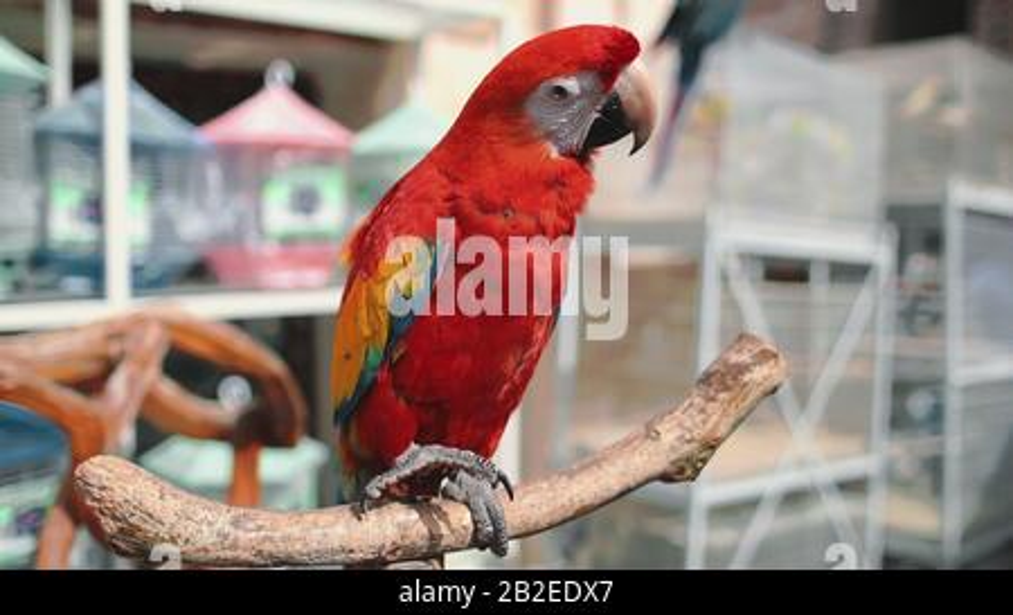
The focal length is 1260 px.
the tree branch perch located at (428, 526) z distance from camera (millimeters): 977
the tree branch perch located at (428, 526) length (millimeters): 530
